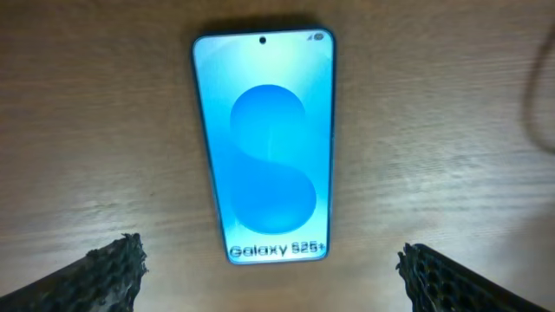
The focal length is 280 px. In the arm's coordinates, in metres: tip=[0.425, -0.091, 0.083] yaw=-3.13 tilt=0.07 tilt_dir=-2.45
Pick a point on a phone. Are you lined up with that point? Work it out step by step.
Phone: at (264, 70)
Going straight down, the gripper lands at: (268, 154)
Error right in the image ≈ -0.002 m
Error up in the image ≈ 0.051 m
Image right, in the arm's axes = (cos(yaw), sin(yaw)) = (cos(-3.13), sin(-3.13)) = (-1.000, -0.012)
Image up, in the arm's axes = (-sin(yaw), cos(yaw)) = (0.012, -1.000)
Move = error right · image right + error up · image up = -0.002 · (-1.000, -0.012) + 0.051 · (0.012, -1.000) = (0.003, -0.051) m
New position = tip + move = (0.425, -0.091) + (0.003, -0.051) = (0.428, -0.142) m
Distance to move = √(0.003² + (-0.051)²) = 0.051 m
Lined up (within 0.02 m)? 0.051 ≥ 0.02, so no
